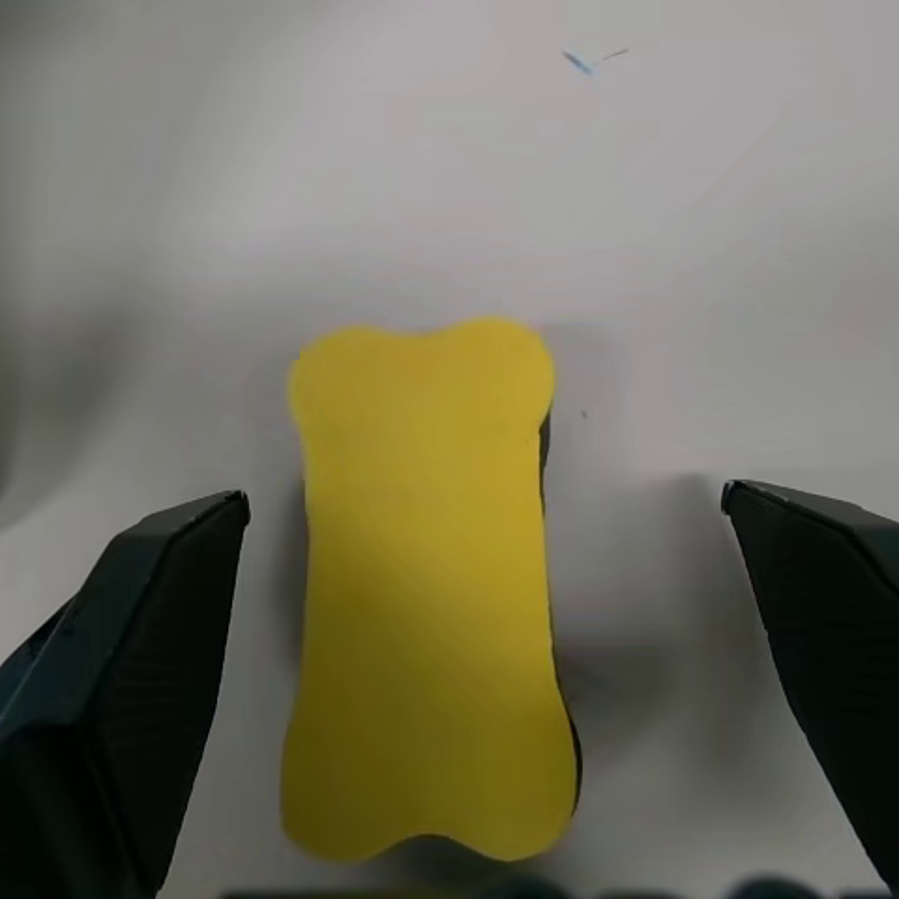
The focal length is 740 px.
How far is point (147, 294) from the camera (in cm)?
11.4
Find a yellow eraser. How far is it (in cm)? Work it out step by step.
Pixel: (429, 722)
Edge pixels: (424, 335), (430, 835)
Apparent size = √((430 − 424)² + (835 − 335)²) = 500 px
Actual size ≈ 6.0 cm
Distance = focal length × actual size ÷ apparent size = 740 × 6.0 ÷ 500 = 8.9 cm
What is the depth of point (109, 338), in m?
0.113
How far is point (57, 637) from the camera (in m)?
0.065
